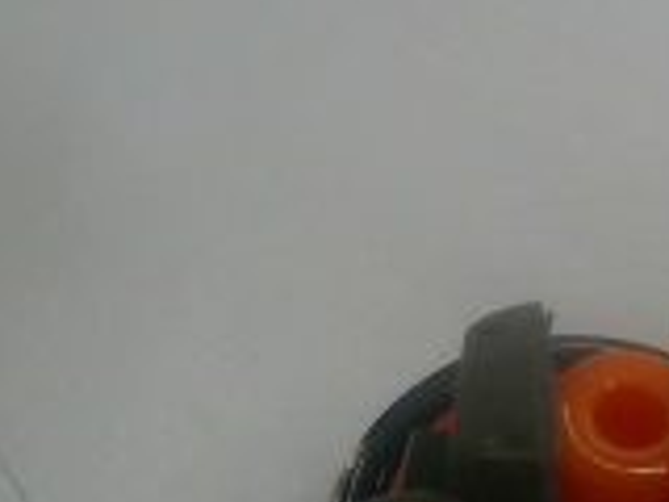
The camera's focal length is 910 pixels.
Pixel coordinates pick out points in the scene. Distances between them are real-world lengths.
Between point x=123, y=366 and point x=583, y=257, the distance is 8.0 centimeters.
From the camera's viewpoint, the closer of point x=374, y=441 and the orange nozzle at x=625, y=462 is the orange nozzle at x=625, y=462.
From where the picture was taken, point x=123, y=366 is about 15.7 centimeters away.
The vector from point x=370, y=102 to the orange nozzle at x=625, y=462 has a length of 12.5 centimeters.
